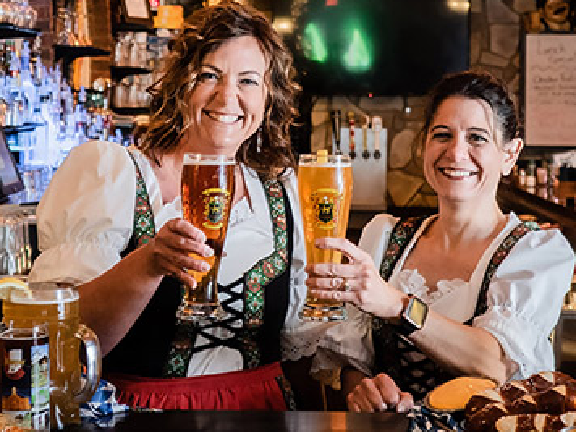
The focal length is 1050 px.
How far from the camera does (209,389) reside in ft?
7.04

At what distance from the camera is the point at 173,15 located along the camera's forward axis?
27.0ft

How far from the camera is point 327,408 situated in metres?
2.26

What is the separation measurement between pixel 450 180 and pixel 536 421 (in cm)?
97

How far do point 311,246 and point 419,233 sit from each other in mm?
694

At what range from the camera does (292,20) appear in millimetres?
9631

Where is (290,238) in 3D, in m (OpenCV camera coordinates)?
(0.01, 0.05, 2.25)

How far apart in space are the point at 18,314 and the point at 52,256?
0.66m

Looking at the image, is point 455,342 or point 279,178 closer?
point 455,342

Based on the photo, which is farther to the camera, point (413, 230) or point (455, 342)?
point (413, 230)

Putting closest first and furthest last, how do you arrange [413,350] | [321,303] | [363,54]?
[321,303] → [413,350] → [363,54]

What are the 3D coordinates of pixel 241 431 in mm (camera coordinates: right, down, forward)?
(-62, 289, 1421)

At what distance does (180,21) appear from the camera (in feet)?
27.7

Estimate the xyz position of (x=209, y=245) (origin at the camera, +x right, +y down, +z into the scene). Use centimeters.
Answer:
(-12, 4, 160)

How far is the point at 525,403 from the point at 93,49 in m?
4.95

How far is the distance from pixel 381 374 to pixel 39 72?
3656 millimetres

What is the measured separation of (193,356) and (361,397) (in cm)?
44

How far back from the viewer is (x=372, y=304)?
67.4 inches

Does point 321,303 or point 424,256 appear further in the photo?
point 424,256

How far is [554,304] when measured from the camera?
204 centimetres

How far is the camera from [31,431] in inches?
50.2

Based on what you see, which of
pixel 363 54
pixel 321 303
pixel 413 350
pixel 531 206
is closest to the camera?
pixel 321 303

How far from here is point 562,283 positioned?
80.8 inches
